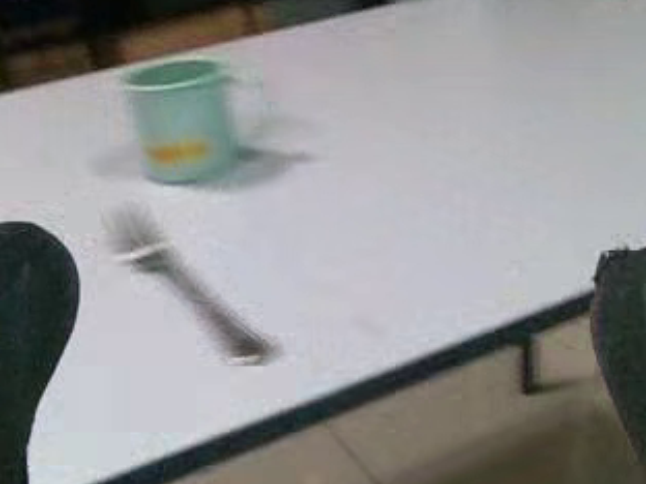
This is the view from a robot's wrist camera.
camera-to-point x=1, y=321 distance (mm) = 78
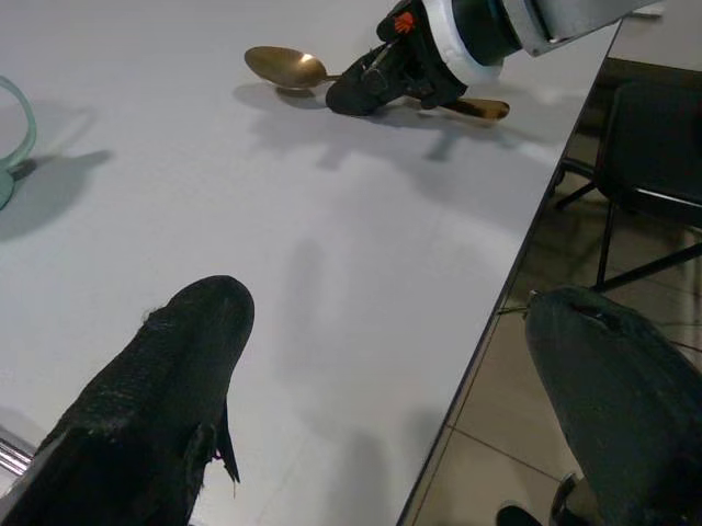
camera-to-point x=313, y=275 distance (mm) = 228
